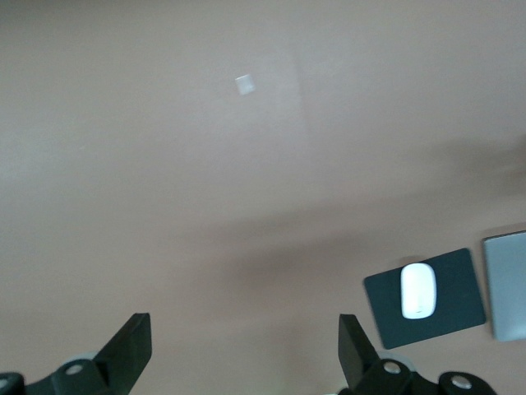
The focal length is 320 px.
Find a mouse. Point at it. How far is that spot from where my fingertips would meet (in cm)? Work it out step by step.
Where the fingertips would meet: at (245, 321), depth ≈ 16.4 cm
Mouse: at (417, 277), depth ≈ 58.6 cm
Ahead = object depth - fingertip depth = 58.6 - 16.4 = 42.2 cm
Right of the fingertips ≈ 29.1 cm
Down from the fingertips ≈ 7.9 cm
Distance = sqrt(ahead^2 + right^2 + down^2) = sqrt(42.2^2 + 29.1^2 + 7.9^2) = 51.9 cm
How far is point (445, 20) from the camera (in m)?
0.52
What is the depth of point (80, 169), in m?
0.60
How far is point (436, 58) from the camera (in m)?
0.53
